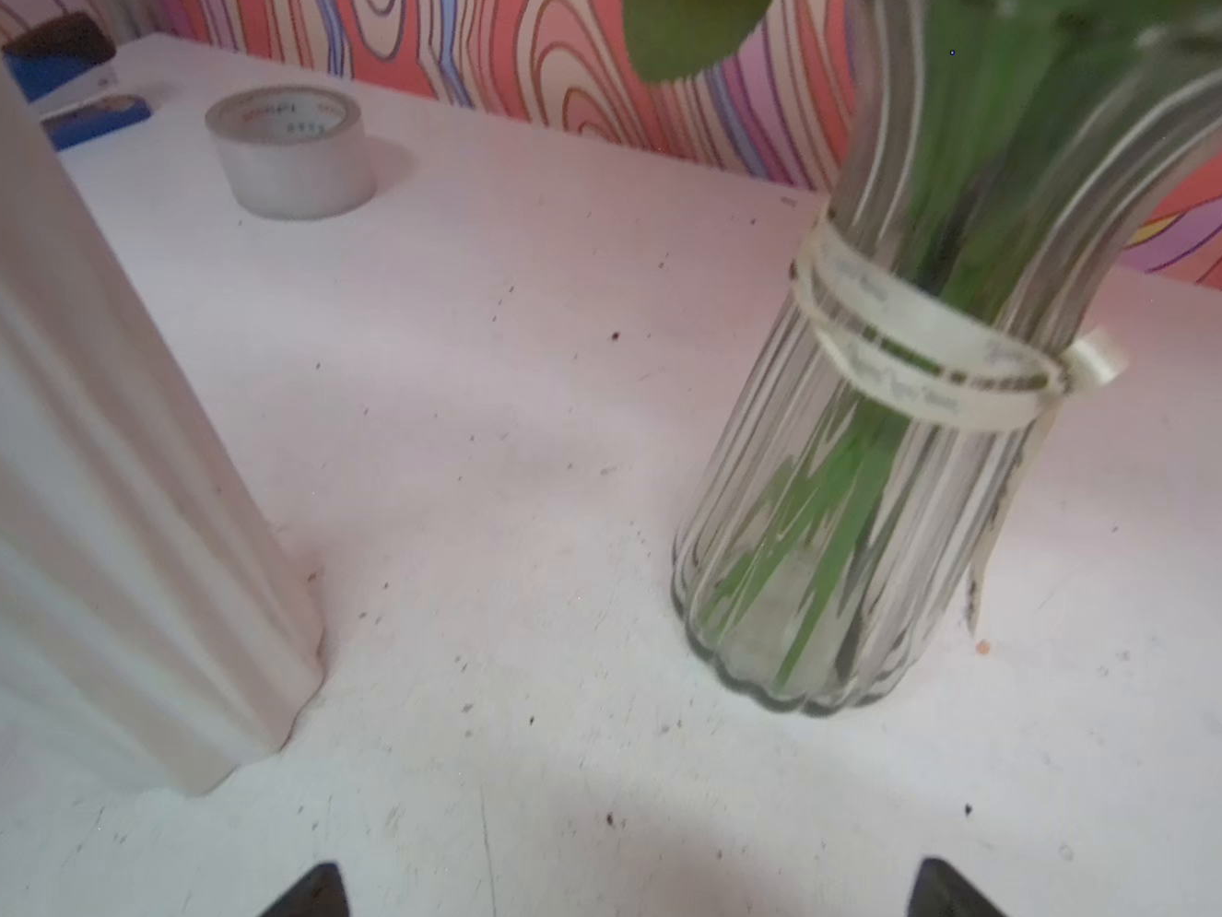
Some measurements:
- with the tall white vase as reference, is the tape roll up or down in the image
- Up.
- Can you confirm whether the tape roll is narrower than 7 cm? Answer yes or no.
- No.
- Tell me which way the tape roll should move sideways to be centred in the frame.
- Right.
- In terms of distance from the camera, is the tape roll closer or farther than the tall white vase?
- Farther.
